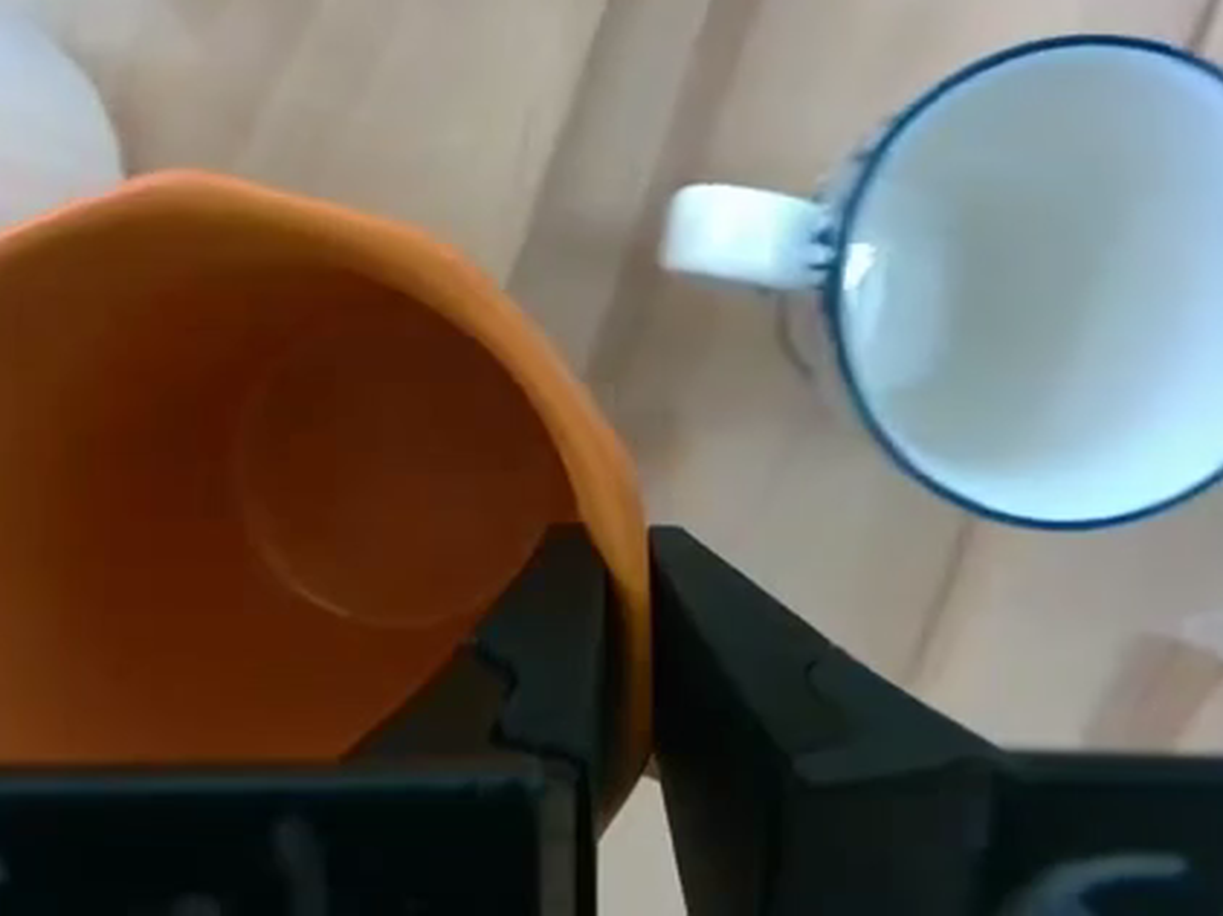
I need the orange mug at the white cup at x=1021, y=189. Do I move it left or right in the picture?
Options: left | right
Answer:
right
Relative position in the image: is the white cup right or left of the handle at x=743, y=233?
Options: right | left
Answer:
right
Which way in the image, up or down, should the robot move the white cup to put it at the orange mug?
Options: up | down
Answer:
down
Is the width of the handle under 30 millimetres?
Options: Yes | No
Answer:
Yes
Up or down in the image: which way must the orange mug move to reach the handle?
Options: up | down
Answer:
up
